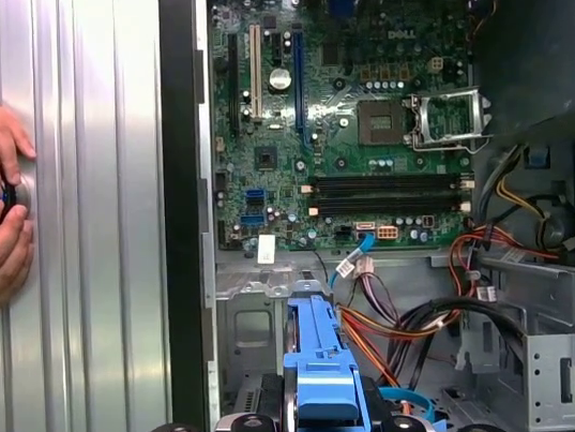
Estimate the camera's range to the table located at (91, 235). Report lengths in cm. 42.0 cm.
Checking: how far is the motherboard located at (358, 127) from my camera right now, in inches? 15.9 in.
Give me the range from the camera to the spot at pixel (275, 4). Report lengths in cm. 40.6 cm.
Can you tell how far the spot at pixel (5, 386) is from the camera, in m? 0.417 m.
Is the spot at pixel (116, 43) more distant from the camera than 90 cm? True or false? False.
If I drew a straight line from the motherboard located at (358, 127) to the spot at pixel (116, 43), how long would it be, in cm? 25.2 cm.
